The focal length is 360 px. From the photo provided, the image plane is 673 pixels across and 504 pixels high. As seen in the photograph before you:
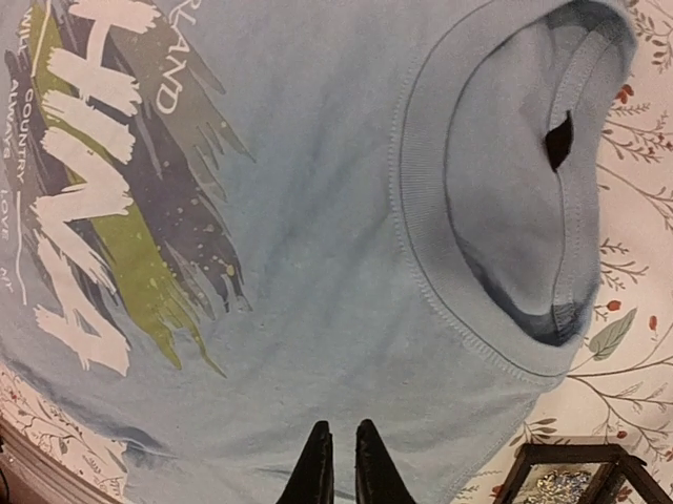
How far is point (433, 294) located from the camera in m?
0.147

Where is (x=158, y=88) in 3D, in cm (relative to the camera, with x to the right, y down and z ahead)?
(-9.5, -8.5, 16.0)

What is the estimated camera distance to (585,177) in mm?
120

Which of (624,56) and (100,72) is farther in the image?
(100,72)

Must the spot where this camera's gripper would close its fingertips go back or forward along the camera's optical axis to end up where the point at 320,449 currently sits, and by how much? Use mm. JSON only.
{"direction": "back", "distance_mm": 18}

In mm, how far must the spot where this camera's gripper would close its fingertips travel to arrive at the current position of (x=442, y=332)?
73

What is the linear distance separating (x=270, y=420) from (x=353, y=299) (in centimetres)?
8.7

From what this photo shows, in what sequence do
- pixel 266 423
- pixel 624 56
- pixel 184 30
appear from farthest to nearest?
pixel 266 423, pixel 184 30, pixel 624 56

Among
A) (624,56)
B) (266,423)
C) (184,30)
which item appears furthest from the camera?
(266,423)

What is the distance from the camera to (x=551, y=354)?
0.402 ft

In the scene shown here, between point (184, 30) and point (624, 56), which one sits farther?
point (184, 30)

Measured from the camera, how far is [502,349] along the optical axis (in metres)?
0.138

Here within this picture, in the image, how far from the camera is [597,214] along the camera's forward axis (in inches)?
4.84

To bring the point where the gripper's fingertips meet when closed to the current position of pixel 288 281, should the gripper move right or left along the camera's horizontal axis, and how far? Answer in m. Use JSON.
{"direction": "left", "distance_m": 0.024}

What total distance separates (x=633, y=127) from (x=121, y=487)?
45.2 cm

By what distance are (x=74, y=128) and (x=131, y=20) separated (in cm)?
7.8

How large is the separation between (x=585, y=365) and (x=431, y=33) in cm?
17.0

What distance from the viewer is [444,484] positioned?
0.532 ft

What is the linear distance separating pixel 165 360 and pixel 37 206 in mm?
153

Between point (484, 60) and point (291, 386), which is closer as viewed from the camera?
point (484, 60)

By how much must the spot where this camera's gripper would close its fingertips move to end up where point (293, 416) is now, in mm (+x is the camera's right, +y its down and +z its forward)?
(-25, 36, 82)

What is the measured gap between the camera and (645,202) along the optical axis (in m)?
0.123

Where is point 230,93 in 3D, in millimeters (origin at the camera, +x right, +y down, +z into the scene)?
(-51, -73, 153)

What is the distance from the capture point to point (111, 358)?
200 mm

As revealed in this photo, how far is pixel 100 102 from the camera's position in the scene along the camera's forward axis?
0.170m

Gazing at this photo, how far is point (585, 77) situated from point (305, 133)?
0.409ft

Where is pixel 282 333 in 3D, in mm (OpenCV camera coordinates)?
(-27, 40, 167)
